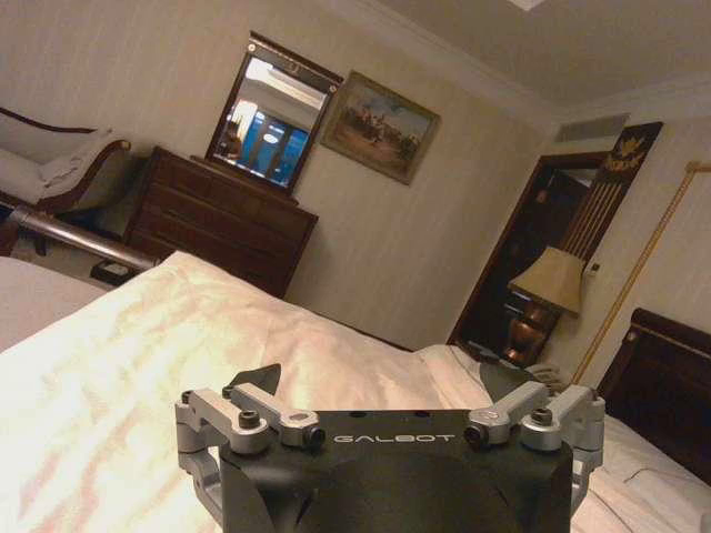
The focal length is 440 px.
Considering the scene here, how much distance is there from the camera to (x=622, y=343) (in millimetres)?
2116

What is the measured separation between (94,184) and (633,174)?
3178 millimetres

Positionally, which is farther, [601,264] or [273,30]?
[273,30]

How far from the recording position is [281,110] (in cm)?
322.3

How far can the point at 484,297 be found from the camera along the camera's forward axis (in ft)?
11.937

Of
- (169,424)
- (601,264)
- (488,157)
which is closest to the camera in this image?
(169,424)

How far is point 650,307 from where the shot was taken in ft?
6.979

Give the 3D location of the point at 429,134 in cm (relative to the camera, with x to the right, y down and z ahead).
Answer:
(56.5, -109.6, 346.2)

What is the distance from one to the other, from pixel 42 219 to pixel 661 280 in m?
2.643

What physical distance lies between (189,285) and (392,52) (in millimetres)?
2686

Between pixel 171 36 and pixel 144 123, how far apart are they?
2.067 feet

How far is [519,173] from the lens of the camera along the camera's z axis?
3.655 m

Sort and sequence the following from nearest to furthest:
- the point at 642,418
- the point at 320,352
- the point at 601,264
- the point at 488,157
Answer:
the point at 320,352, the point at 642,418, the point at 601,264, the point at 488,157

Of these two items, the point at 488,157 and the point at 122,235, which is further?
the point at 488,157

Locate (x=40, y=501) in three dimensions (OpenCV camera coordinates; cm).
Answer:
(-35.2, 25.3, 48.3)

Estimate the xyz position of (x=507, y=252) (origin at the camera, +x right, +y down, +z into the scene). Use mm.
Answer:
(1235, -173, 3626)

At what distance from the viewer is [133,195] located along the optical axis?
3086 millimetres

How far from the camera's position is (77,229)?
152.5cm

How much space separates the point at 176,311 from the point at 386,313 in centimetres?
272.0

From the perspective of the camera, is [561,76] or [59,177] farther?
[561,76]

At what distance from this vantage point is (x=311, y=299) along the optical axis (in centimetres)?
361.2

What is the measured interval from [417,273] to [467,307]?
1.726 feet

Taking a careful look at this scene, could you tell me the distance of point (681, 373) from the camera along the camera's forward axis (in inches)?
72.40
